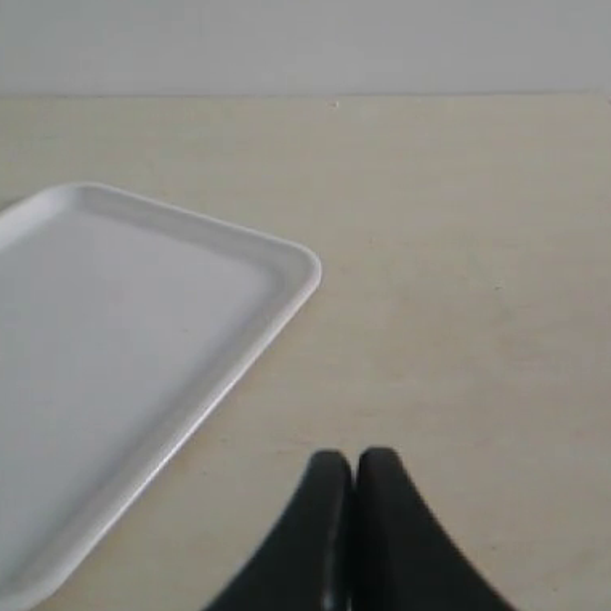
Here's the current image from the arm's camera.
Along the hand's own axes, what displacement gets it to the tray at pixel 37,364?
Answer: Left by 14.9 cm; down by 8.9 cm; forward by 23.9 cm.
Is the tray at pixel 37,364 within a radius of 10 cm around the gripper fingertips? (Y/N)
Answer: N.
